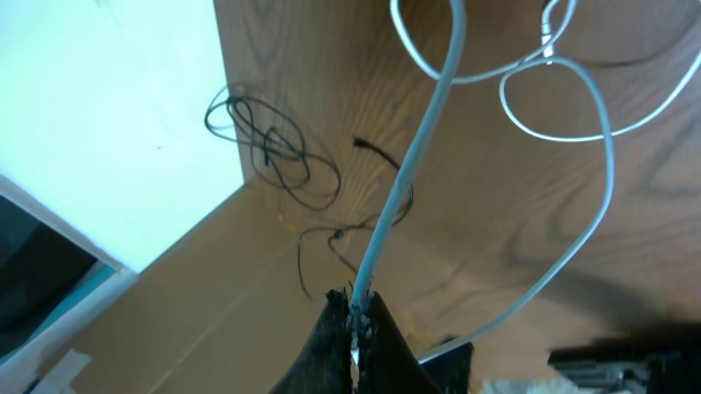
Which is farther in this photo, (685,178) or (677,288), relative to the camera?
(677,288)

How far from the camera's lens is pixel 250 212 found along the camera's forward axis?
97.0 cm

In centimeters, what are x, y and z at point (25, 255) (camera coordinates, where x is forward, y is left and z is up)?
(56.3, 51.5, -9.6)

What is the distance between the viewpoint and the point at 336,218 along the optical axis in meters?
0.757

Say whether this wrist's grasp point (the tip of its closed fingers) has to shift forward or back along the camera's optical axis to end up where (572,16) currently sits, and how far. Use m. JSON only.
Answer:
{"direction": "forward", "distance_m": 0.161}

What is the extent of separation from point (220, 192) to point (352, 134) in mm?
530

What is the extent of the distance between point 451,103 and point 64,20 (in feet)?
1.421

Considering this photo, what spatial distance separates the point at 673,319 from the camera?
0.376 m

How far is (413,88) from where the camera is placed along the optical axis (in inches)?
15.42

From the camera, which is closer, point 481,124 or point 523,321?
point 481,124

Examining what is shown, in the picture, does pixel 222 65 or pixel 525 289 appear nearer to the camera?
pixel 525 289

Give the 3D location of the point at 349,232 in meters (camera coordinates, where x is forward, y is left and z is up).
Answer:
(0.758, -0.006, -0.079)

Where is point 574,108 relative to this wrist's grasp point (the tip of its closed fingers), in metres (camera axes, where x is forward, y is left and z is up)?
(0.202, -0.192, 0.108)

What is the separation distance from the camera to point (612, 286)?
0.399 m

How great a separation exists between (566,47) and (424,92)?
0.143 m

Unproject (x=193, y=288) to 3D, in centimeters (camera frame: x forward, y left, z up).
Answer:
(85.3, 37.1, -22.4)

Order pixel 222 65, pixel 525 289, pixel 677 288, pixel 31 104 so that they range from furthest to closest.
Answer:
pixel 222 65, pixel 525 289, pixel 31 104, pixel 677 288

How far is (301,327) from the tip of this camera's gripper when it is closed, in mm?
816

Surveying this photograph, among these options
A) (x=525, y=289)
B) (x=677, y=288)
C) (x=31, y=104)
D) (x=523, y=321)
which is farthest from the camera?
(x=523, y=321)

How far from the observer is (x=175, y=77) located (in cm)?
55.9

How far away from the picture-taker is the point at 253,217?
38.00 inches

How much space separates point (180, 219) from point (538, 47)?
32.28 inches

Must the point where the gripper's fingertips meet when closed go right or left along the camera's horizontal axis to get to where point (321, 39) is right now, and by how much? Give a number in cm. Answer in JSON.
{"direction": "left", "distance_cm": 3.1}

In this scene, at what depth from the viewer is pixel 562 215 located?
377 millimetres

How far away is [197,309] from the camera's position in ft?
2.729

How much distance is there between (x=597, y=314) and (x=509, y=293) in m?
0.114

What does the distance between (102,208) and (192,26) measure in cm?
35.8
